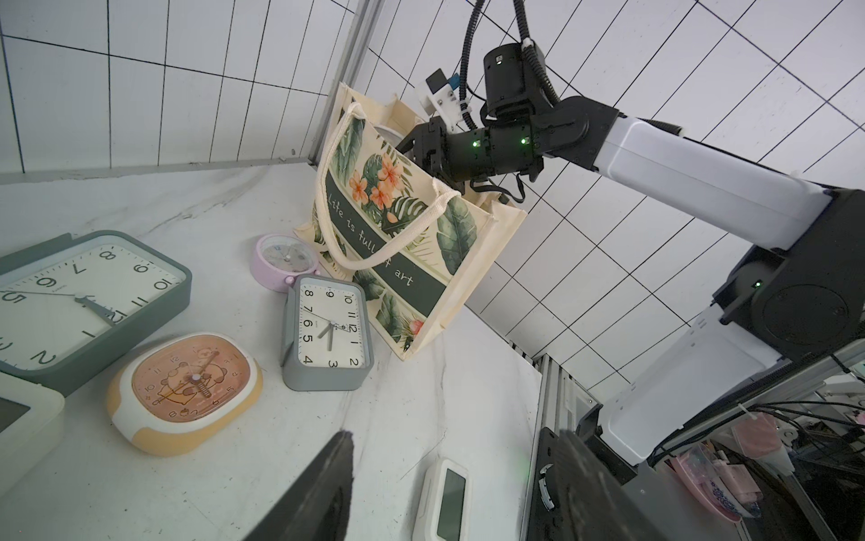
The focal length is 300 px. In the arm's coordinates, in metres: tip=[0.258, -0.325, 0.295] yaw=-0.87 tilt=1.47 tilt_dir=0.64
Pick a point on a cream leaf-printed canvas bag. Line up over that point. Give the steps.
Cream leaf-printed canvas bag: pixel (397, 243)
Spot straight below the gripper: below the image
Offset right in the image ≈ -0.008 m
Offset up in the image ≈ 0.280 m
Image right, in the arm's axes = (cos(yaw), sin(yaw)) = (cos(-0.87), sin(-0.87)) = (0.645, -0.764)
Image up, in the arm's axes = (-sin(yaw), cos(yaw)) = (0.764, 0.645)
Move = offset right · image right + offset up · image up = -0.008 · (0.645, -0.764) + 0.280 · (0.764, 0.645) = (0.209, 0.187) m
Goal = tip + move = (0.258, -0.325) + (0.209, 0.187) = (0.467, -0.138) m
Distance to move = √(0.209² + 0.187²) = 0.280 m
Lined up already (within 0.02 m)? 0.280 ≥ 0.02, so no
